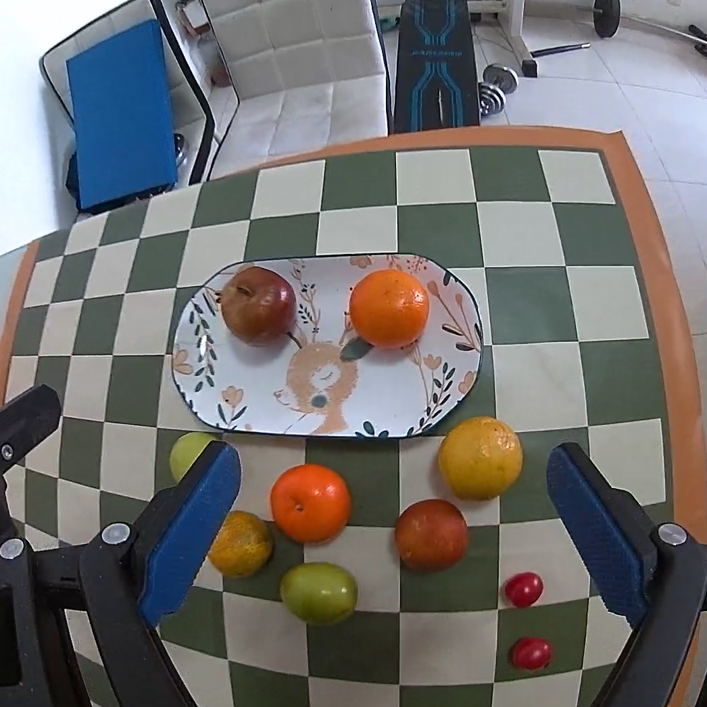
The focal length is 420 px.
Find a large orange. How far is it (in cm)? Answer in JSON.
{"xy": [388, 301], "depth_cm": 31.1}
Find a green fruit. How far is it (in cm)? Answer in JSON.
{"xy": [318, 593], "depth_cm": 25.5}
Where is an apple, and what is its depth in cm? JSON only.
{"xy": [257, 301], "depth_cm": 31.6}
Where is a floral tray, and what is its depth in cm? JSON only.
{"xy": [313, 383], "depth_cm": 34.8}
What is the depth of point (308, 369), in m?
0.353
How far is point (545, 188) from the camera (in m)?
0.397
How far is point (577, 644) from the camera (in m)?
0.252
